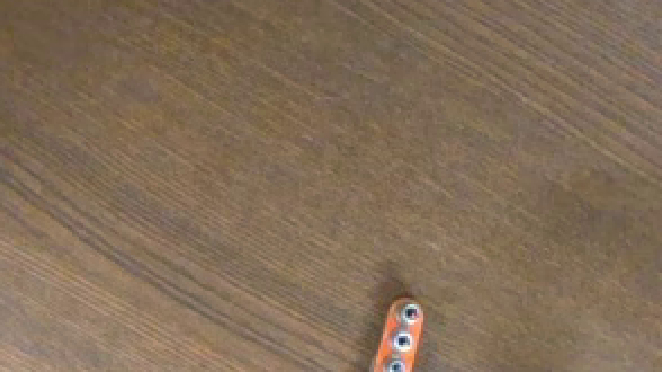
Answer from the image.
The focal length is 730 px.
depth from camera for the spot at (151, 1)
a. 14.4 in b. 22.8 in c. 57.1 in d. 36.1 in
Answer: a
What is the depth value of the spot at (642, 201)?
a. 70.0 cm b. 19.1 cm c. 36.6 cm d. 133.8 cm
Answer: c
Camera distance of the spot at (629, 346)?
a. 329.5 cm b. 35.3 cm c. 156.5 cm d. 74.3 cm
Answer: b
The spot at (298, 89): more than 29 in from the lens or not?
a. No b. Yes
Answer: a
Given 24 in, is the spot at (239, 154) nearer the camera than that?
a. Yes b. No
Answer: a
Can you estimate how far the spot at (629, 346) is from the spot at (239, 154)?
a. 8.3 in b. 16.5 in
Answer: a
